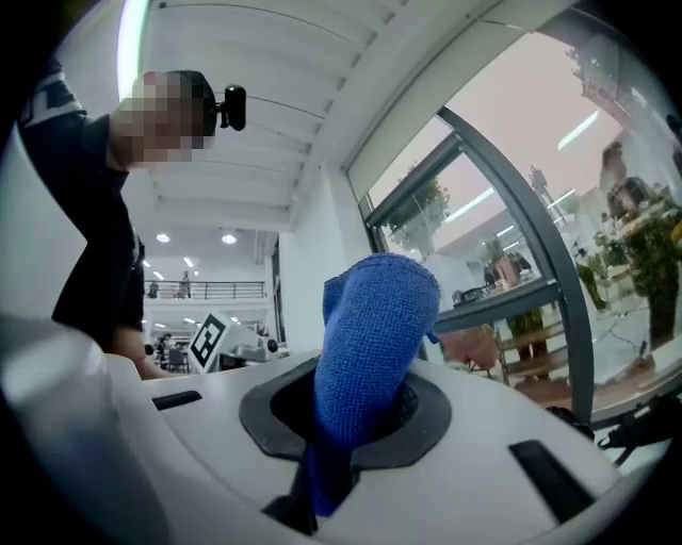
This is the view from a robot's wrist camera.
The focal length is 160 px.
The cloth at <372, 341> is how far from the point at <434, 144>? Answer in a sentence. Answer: Between the point at <434, 144> and the cloth at <372, 341>, the distance is 45.3 in.
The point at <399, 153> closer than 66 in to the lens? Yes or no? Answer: Yes
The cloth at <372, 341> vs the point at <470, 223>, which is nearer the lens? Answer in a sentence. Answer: Measured from the camera, the closer of the cloth at <372, 341> and the point at <470, 223> is the cloth at <372, 341>.
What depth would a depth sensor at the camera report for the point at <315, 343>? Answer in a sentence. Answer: The distance between the camera and the point at <315, 343> comes out to 56.2 in.
